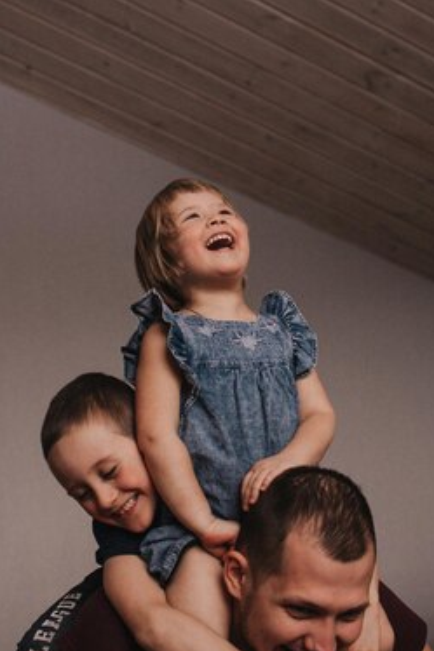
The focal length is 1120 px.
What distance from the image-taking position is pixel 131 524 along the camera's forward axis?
1557 millimetres

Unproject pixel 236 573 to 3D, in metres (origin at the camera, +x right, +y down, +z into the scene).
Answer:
(0.02, 0.31, 1.39)

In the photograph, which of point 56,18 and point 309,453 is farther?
point 56,18

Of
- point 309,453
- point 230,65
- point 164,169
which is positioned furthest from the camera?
point 164,169

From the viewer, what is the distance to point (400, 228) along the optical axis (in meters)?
4.40

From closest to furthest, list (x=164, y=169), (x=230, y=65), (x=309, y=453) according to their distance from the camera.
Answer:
1. (x=309, y=453)
2. (x=230, y=65)
3. (x=164, y=169)

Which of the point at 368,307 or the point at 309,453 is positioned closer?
the point at 309,453

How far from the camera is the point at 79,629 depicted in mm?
1542

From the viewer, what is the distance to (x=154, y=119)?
4146 millimetres

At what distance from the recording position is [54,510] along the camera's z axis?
3.80 m

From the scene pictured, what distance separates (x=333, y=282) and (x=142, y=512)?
309 centimetres

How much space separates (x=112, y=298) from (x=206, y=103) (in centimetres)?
79

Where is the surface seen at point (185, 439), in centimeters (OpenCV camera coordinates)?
(-4, 16, 153)

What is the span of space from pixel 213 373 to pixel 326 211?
2.97 m

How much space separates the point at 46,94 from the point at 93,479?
116 inches

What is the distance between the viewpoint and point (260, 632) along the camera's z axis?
4.47ft

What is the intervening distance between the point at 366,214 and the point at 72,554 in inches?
67.6

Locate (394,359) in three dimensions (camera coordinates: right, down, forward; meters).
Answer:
(0.73, 0.14, 4.58)

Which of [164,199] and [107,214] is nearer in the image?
[164,199]

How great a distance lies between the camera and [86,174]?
4281 mm

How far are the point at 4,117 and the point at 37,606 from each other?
70.8 inches

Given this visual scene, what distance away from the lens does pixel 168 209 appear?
1.66 m

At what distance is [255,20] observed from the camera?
343 centimetres
